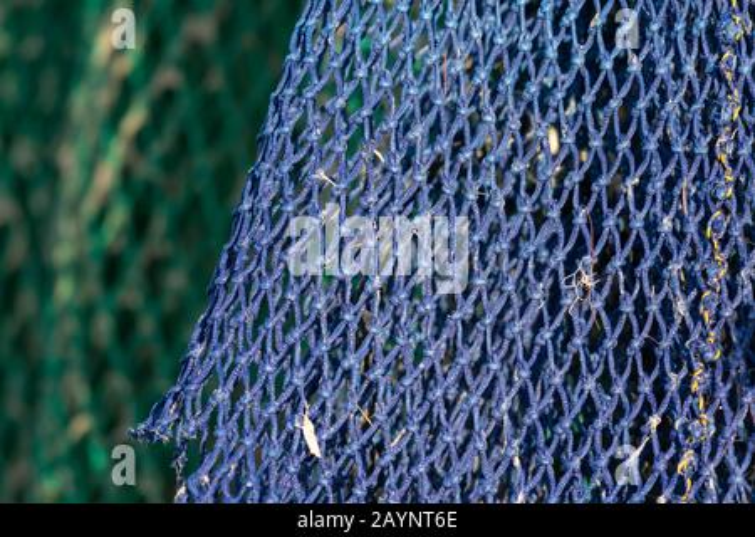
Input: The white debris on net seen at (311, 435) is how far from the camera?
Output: That's 104.8 centimeters.
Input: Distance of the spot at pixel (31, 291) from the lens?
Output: That's 137.7 centimeters.
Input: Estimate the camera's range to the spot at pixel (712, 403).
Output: Approximately 107.1 centimeters.
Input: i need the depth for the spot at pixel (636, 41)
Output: The depth is 108.4 centimeters.
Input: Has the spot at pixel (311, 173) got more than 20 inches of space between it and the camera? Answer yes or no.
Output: Yes
